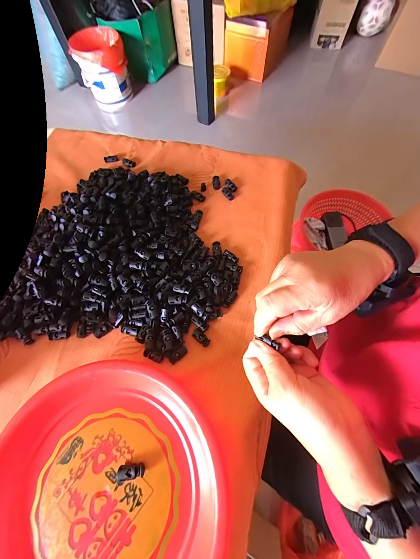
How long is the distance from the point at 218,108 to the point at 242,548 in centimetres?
182.5

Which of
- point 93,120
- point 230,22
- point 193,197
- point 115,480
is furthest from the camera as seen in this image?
point 93,120

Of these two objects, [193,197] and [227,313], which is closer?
[227,313]

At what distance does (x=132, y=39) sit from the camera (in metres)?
1.207

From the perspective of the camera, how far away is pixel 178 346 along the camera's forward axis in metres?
0.315

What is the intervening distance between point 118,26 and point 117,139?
1177 mm

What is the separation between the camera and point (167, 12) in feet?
3.965

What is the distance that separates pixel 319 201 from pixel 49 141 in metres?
0.738

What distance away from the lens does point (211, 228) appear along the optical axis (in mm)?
408

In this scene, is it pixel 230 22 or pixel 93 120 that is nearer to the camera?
pixel 230 22

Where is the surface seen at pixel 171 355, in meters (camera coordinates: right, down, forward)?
(-0.052, 0.102, 0.314)

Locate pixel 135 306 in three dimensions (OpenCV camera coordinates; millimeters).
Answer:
(-107, 39, 333)

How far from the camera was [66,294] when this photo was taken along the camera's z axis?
0.332 metres

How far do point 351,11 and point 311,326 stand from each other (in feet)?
8.024

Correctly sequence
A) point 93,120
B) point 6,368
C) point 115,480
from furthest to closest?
point 93,120
point 6,368
point 115,480

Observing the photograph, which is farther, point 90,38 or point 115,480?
point 90,38

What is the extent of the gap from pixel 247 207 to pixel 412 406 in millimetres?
346

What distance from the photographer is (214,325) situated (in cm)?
33.6

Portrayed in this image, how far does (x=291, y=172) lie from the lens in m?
0.457

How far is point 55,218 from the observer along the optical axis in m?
0.372

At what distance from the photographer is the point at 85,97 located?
4.769 ft

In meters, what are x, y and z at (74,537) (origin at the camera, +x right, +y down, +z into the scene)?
(-0.137, 0.261, 0.236)

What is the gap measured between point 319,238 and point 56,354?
700mm
